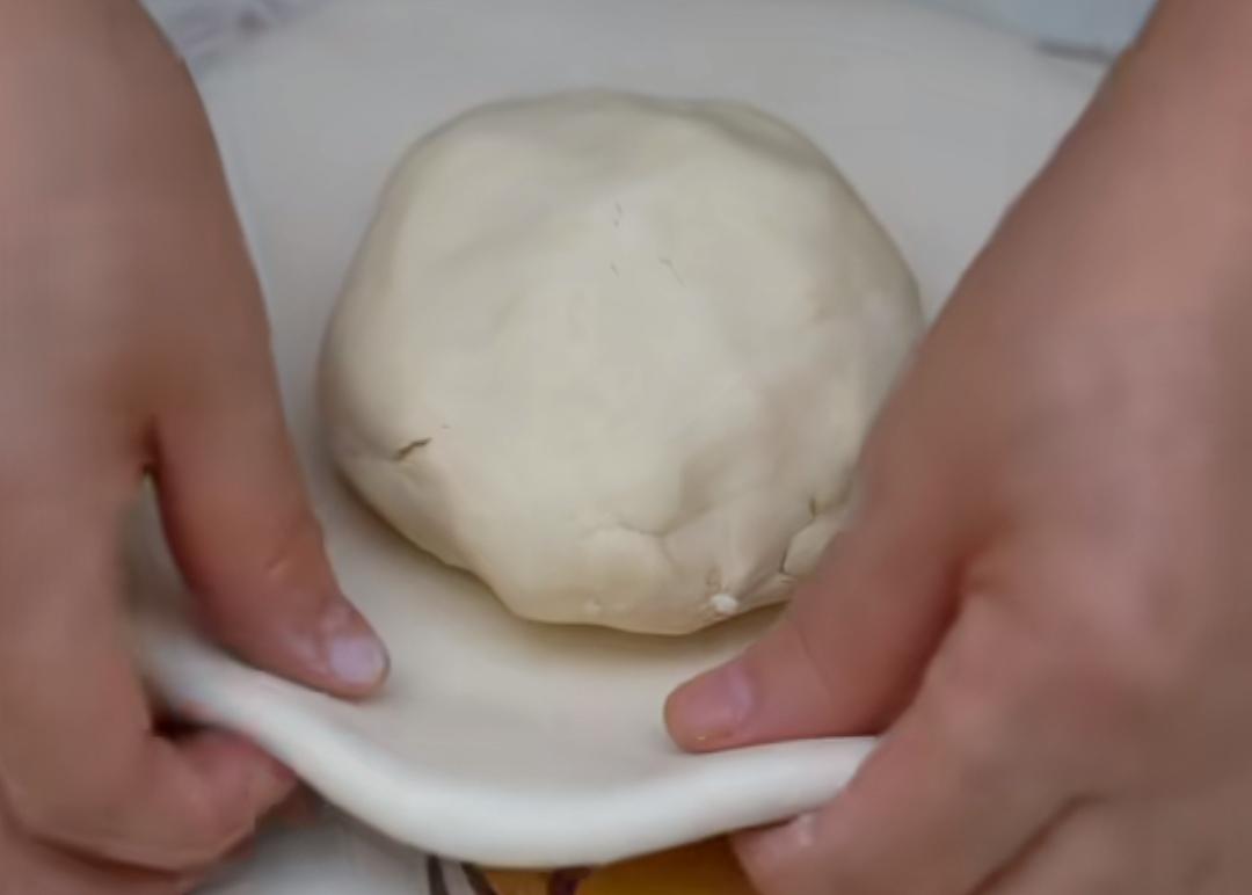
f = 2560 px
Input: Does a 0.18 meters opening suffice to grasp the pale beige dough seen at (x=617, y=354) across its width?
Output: Yep.
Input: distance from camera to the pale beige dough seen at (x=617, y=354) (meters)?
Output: 0.474
